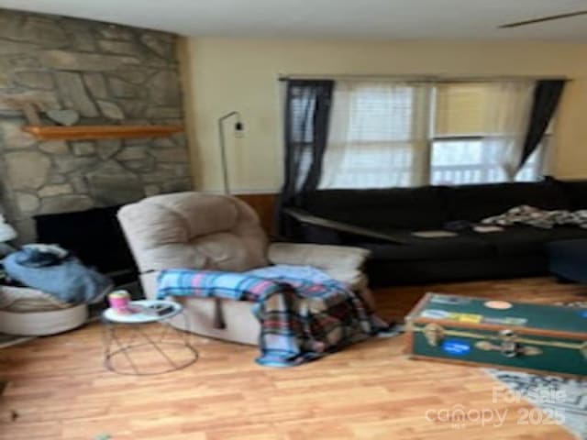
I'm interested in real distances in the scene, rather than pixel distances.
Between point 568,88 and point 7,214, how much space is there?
16.9 feet

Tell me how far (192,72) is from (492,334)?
3228 millimetres

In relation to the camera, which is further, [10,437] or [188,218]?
[188,218]

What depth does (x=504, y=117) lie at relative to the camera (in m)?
5.07

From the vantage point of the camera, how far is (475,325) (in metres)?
2.67

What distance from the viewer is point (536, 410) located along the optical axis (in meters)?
2.33

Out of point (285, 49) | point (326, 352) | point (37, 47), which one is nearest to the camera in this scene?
point (326, 352)

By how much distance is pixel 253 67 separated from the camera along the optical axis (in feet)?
15.1

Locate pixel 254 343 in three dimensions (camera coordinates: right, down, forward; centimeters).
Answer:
(-23, 72, 301)

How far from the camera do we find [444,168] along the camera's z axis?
5.15 meters

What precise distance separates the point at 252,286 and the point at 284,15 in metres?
1.96

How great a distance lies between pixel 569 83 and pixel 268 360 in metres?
4.26

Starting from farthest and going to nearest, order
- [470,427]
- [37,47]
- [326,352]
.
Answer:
[37,47]
[326,352]
[470,427]

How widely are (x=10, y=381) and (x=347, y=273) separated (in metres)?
1.98

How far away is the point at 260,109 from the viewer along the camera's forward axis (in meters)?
4.68

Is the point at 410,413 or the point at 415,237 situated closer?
the point at 410,413

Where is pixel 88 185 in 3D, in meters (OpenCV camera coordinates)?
(-1.58, -0.27, 3.99)

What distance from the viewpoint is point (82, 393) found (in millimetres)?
2594

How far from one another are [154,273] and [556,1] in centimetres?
304

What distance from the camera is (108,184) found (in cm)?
409

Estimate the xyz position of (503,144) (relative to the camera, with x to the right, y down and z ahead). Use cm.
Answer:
(207, -75, 511)

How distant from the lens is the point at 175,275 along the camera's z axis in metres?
3.02

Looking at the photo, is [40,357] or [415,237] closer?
[40,357]
